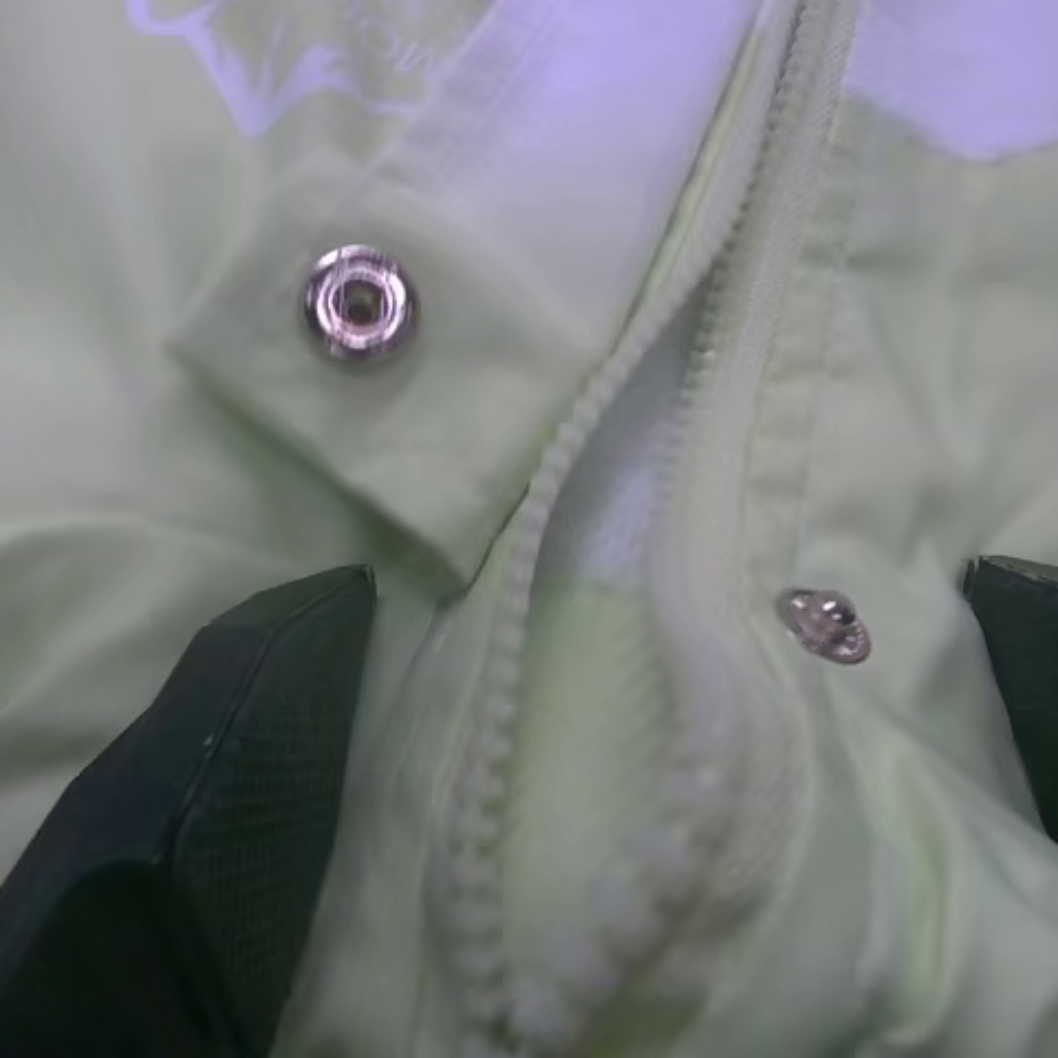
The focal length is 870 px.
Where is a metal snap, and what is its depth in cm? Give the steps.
Location: (360, 296)
Opposite edges: (333, 250), (384, 352)
Apparent size = √((384 - 333)² + (352 - 250)²) = 114 px
Physical size ≈ 1.2 cm
Depth = focal length · physical size / apparent size = 870 · 1.2 / 114 = 9.2 cm
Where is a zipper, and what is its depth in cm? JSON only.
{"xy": [521, 1015], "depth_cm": 6.5}
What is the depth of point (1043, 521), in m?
0.10
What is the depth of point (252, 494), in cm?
9.4
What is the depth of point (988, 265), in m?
0.11
